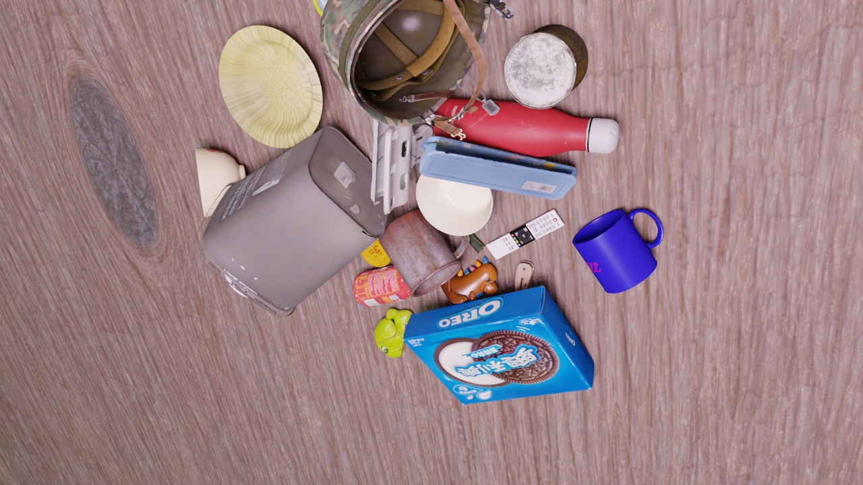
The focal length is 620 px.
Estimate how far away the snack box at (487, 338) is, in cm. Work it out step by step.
Edges: (404, 332), (591, 386)
Actual size across the line of sight: about 30.4 cm
Size in the image = sqrt((591 - 404)^2 + (386 - 332)^2) = 195 px
Distance = focal length * actual size / size in the image = 620 * 30.4 / 195 = 96.7 cm
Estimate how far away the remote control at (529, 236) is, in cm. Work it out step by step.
Edges: (490, 254), (560, 216)
Actual size across the line of sight: about 11.6 cm
Size in the image = sqrt((560 - 490)^2 + (254 - 216)^2) = 80 px
Distance = focal length * actual size / size in the image = 620 * 11.6 / 80 = 89.9 cm
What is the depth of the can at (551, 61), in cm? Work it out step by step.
Edges: (503, 65), (587, 65)
Actual size across the line of sight: about 10.4 cm
Size in the image = 587 - 503 = 84 px
Distance = focal length * actual size / size in the image = 620 * 10.4 / 84 = 76.8 cm
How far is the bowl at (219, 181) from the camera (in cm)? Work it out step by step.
Edges: (207, 148), (207, 218)
Actual size across the line of sight: about 11.8 cm
Size in the image = 218 - 148 = 70 px
Distance = focal length * actual size / size in the image = 620 * 11.8 / 70 = 104.5 cm
